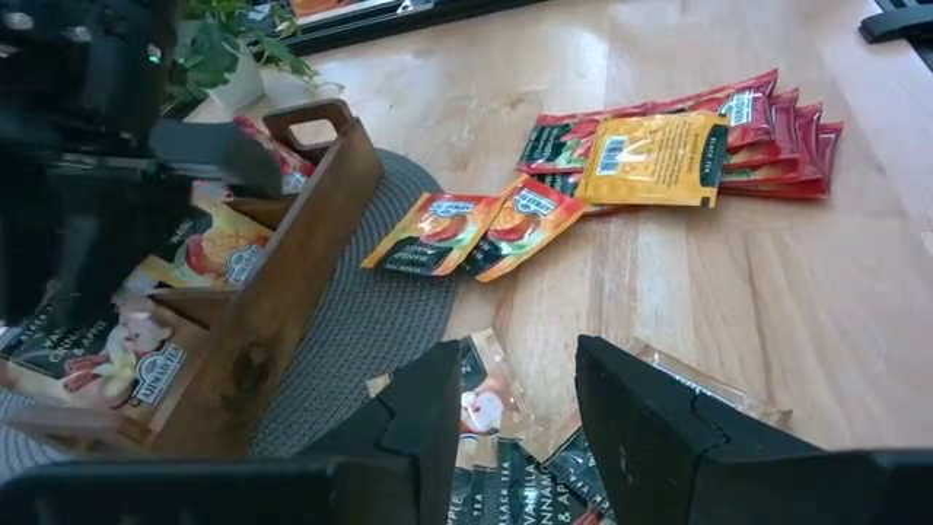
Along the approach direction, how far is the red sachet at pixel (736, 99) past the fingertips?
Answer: To be level with the red sachet at pixel (736, 99), the gripper must still advance 19 centimeters.
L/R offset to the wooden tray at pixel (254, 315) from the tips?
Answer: With respect to the gripper tips, the lateral displacement of the wooden tray at pixel (254, 315) is 12 centimeters left.
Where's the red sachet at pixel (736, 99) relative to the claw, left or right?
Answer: In the photo, the red sachet at pixel (736, 99) is found to the right of the gripper.
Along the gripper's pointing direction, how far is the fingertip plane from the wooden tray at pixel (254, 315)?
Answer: Only counting the approach direction, the wooden tray at pixel (254, 315) is forward of the fingertip plane by 12 centimeters.
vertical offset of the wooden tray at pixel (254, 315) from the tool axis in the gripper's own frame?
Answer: In the gripper's own frame, the vertical correction needed to align with the wooden tray at pixel (254, 315) is 5 centimeters down.
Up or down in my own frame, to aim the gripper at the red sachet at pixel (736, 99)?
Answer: In the tool frame, pointing straight at the red sachet at pixel (736, 99) requires the gripper to move up.
